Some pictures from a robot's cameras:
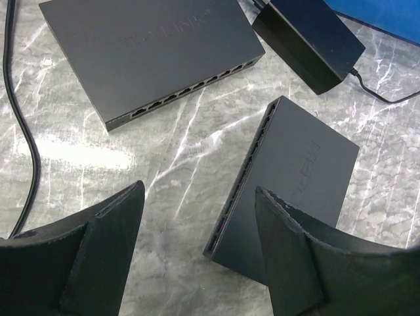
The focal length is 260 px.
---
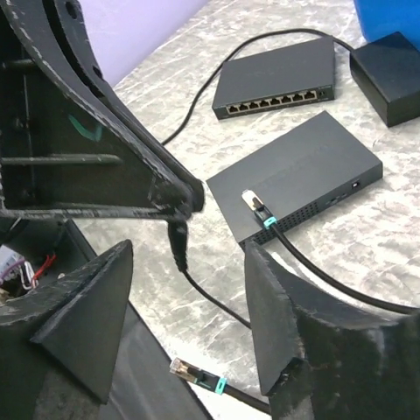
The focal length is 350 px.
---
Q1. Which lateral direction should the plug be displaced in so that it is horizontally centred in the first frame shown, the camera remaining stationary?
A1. left

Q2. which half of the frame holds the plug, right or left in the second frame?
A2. right

